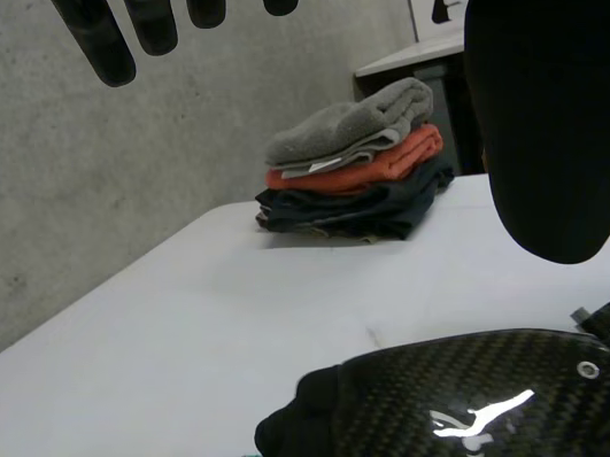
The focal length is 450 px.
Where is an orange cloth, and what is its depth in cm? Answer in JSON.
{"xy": [395, 163], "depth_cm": 57.1}
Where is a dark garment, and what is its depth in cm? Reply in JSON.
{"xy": [392, 207], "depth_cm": 57.1}
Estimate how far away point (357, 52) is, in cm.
184.9
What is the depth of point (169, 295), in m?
0.62
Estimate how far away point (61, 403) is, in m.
0.45
